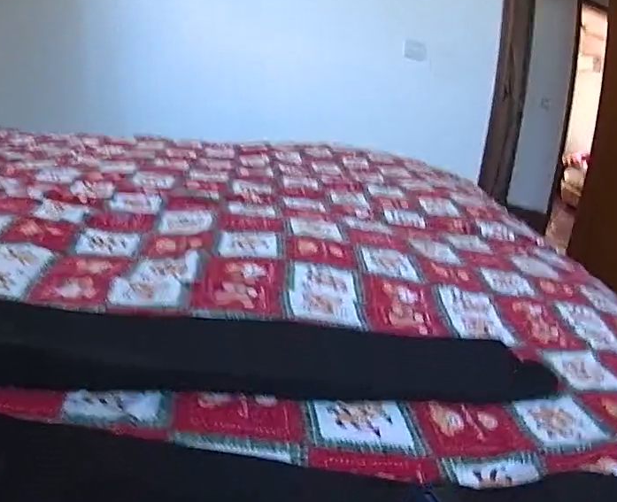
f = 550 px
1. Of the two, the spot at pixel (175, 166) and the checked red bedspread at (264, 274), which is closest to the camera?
The checked red bedspread at (264, 274)
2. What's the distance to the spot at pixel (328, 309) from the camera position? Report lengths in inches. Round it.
23 inches
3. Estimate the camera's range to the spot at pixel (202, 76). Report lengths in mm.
2385 millimeters
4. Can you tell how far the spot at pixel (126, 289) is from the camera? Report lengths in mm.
557 millimeters
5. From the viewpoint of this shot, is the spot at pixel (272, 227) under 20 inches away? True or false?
False
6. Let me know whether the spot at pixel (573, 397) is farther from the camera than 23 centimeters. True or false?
True
